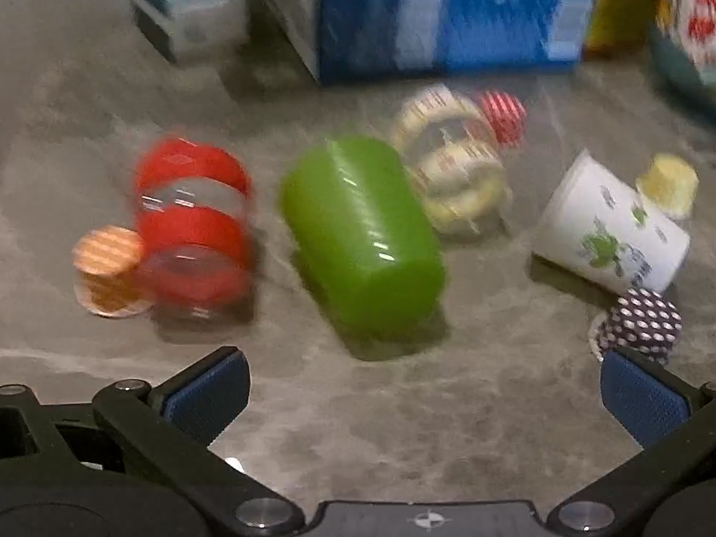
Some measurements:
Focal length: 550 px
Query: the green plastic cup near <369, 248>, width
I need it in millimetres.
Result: 66
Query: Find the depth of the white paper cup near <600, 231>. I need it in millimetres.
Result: 288
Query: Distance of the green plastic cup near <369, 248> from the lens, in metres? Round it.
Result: 0.25
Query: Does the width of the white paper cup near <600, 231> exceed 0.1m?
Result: no
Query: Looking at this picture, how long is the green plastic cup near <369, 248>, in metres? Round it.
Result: 0.10
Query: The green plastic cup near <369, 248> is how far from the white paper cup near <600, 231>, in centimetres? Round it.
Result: 13
